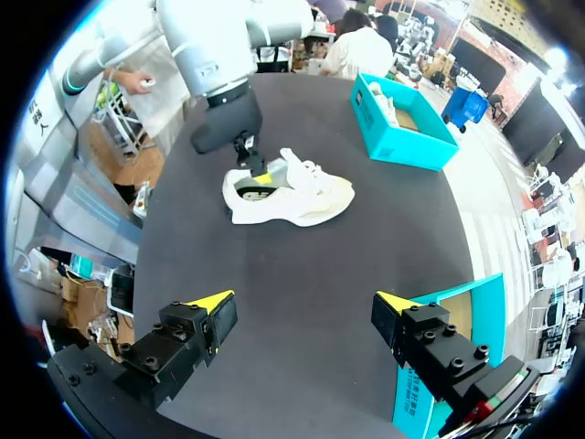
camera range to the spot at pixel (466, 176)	174.2 cm
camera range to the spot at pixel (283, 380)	30.0 cm
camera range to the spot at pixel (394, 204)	48.6 cm
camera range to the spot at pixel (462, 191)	163.1 cm
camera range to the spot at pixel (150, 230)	38.6 cm
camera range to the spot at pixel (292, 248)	41.3 cm
